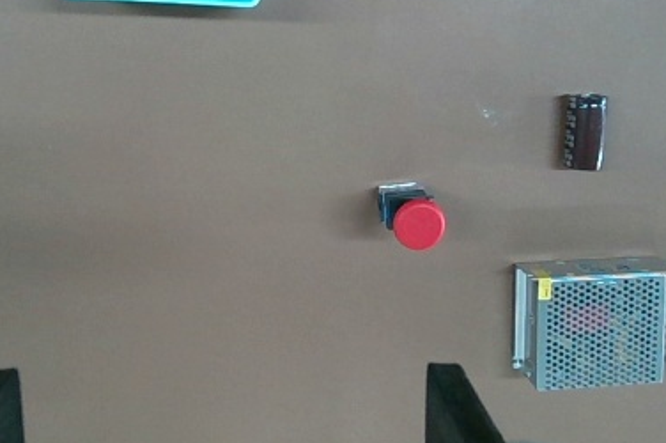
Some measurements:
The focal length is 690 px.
> Teleop here, how wide is the red cap so I can set the jaws?
A) 1.8 cm
B) 3.9 cm
B) 3.9 cm
> Checking: how far is the red cap from my camera right now?
A) 27.1 cm
B) 50.8 cm
B) 50.8 cm
